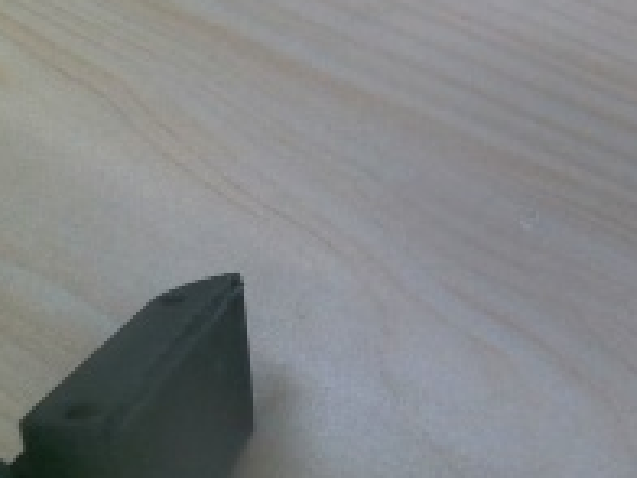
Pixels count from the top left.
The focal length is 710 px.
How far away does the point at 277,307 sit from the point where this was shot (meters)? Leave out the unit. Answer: 0.115
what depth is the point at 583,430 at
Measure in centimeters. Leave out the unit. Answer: 9.6
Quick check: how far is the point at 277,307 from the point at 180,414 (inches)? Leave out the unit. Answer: 1.7
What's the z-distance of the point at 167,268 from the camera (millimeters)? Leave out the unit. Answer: 122
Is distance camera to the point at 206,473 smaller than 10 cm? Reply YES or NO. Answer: YES
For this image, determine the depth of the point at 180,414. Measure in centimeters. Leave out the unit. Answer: 7.4
